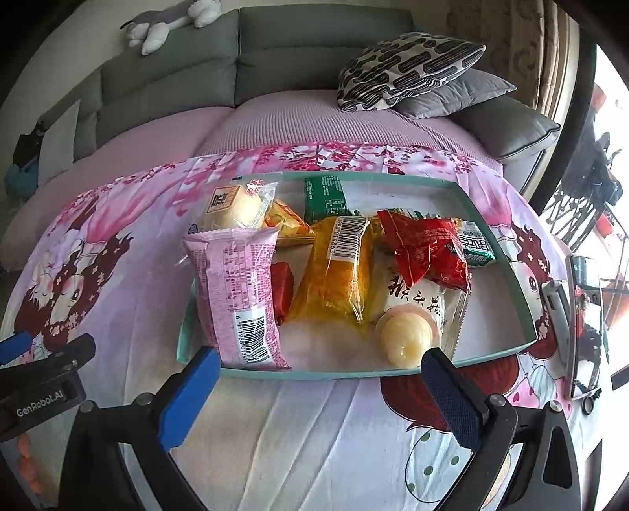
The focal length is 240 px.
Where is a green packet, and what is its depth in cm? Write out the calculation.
Pixel: (324, 190)
Edges: (305, 202), (343, 192)
Size in pixels = sqrt((343 - 305)**2 + (202 - 192)**2) = 39 px
Real size ~ 4.2 cm
Distance from the camera = focal length * real size / size in pixels = 240 * 4.2 / 39 = 25.8 cm
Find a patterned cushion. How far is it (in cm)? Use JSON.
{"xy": [365, 87], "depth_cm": 44.0}
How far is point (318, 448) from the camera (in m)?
0.132
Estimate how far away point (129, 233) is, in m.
0.260
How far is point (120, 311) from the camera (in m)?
0.191
